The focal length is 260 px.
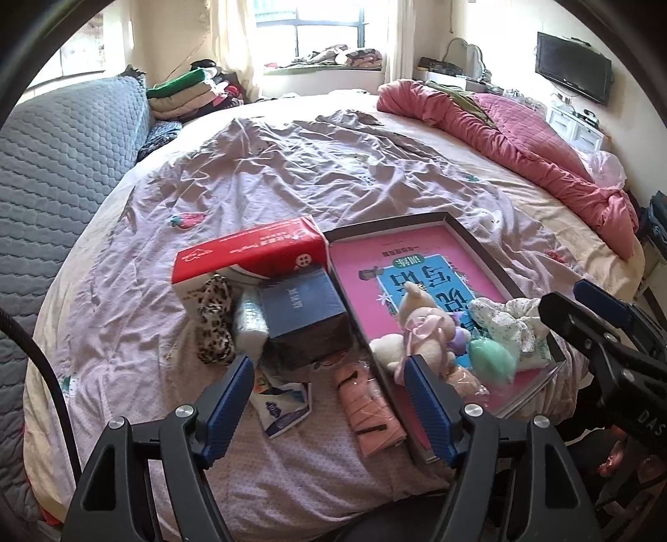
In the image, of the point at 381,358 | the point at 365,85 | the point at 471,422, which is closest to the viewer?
the point at 471,422

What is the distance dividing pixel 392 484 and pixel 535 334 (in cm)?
21.9

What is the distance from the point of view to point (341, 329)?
0.249 metres

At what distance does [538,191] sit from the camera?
548 millimetres

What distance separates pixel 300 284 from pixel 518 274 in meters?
0.338

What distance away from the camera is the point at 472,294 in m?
0.311

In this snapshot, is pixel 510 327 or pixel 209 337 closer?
pixel 209 337

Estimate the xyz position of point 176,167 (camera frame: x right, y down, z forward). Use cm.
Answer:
(-41.9, -33.6, 54.3)

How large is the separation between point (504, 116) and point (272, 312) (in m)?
1.165

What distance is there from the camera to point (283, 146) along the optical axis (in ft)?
2.104

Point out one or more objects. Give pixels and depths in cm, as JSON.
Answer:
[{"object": "bed", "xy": [292, 175], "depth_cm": 52.2}, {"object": "plush bear", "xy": [421, 329], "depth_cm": 17.2}, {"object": "red tissue pack", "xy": [250, 254], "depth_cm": 26.0}, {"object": "shallow box tray", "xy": [396, 223], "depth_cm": 37.6}, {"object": "crumpled printed wrapper", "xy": [284, 402], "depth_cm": 22.6}, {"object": "dark blue box", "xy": [302, 311], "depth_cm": 23.8}]

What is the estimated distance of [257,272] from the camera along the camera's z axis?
26.4cm

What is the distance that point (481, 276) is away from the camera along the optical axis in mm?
331

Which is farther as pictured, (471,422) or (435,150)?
(435,150)

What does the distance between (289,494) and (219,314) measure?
0.175 meters

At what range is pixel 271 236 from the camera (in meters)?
0.280

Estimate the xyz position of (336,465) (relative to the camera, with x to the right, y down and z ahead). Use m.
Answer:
(0.005, 0.156, 0.192)

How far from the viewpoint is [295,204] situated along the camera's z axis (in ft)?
1.494
